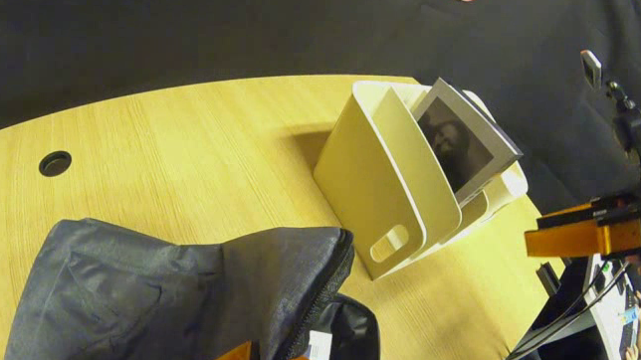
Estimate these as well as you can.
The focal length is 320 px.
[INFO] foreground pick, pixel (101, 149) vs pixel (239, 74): Pixel (101, 149).
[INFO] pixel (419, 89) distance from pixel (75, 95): 0.585 metres.
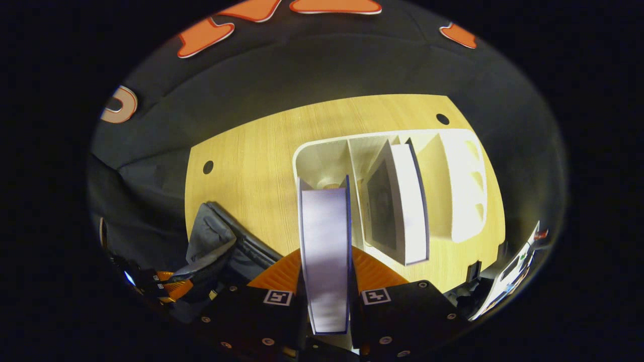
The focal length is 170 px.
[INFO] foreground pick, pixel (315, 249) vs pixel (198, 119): Pixel (315, 249).
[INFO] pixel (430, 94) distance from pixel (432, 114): 0.134 metres.
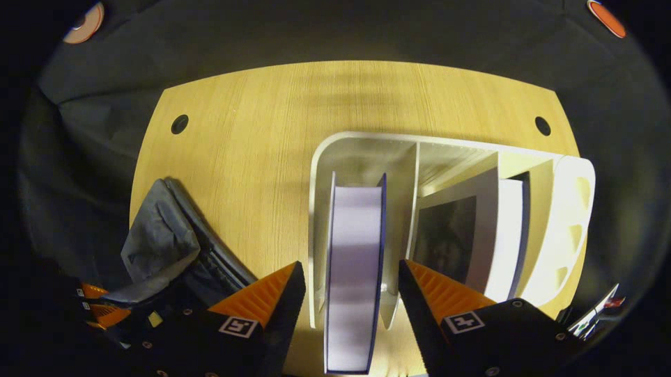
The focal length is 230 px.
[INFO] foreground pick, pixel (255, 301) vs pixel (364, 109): Pixel (255, 301).
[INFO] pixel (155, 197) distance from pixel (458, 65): 0.699 metres.
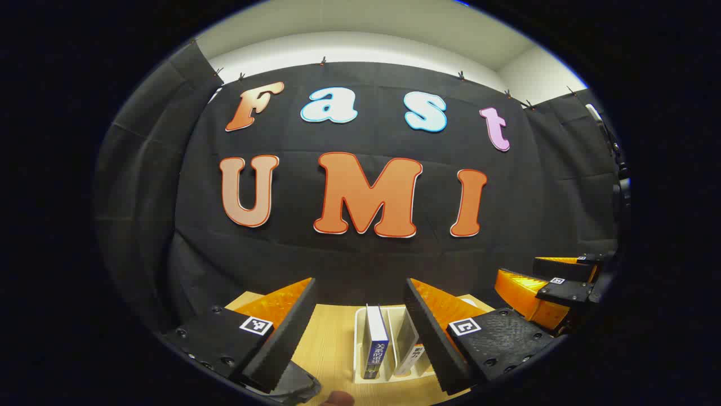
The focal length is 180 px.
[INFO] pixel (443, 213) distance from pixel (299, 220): 0.547 metres.
